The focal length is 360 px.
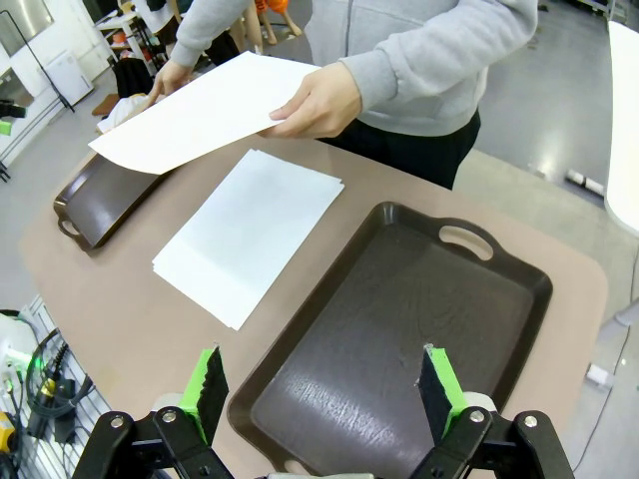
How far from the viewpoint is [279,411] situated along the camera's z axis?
16.69 inches

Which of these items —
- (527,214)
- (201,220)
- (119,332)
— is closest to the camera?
(119,332)

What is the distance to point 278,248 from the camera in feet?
1.829

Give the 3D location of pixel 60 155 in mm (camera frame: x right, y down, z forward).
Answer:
(-2283, -821, 2487)

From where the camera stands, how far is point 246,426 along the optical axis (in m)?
0.408

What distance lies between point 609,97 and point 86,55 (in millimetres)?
4954

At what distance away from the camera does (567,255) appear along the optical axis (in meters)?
0.461

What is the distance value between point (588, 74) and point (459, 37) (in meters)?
2.771

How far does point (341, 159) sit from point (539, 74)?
2.379m

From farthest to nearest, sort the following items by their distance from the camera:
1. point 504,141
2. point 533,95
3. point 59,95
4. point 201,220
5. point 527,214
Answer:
1. point 59,95
2. point 533,95
3. point 504,141
4. point 527,214
5. point 201,220

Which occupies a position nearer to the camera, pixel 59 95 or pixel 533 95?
pixel 533 95

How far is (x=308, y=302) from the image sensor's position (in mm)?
475

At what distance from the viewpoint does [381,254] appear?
20.31 inches

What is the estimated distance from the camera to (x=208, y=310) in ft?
1.712

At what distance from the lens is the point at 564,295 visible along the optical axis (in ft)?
1.417

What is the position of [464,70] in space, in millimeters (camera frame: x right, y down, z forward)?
(181, -227, 394)

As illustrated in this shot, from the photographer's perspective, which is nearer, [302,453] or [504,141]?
[302,453]

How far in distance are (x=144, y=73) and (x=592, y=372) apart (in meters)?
3.395

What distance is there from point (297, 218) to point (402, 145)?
28.6cm

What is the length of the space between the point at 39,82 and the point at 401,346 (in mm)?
4201

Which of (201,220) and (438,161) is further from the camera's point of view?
(438,161)

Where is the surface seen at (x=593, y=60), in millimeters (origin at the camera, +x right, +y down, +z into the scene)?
(2311, -1605, 2110)

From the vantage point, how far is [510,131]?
180.9cm
